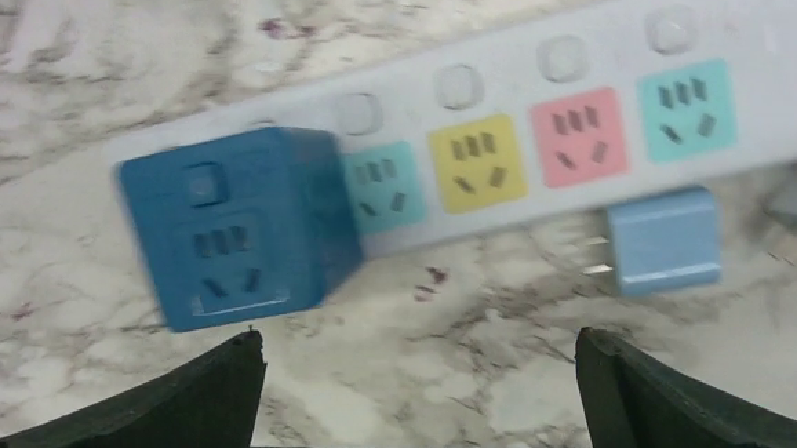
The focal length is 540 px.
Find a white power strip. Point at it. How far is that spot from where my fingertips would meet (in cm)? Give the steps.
Where the fingertips would meet: pixel (424, 346), depth ≈ 14.9 cm
White power strip: pixel (669, 86), depth ≈ 20.8 cm
Forward = object depth - fingertip depth = 20.8 - 14.9 = 5.9 cm
Right of the fingertips ≈ 9.3 cm
Down from the fingertips ≈ -9.3 cm
Distance = sqrt(forward^2 + right^2 + down^2) = sqrt(5.9^2 + 9.3^2 + (-9.3)^2) = 14.4 cm
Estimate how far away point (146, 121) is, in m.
0.257
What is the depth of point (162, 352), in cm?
28.2
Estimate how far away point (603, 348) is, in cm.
12.9
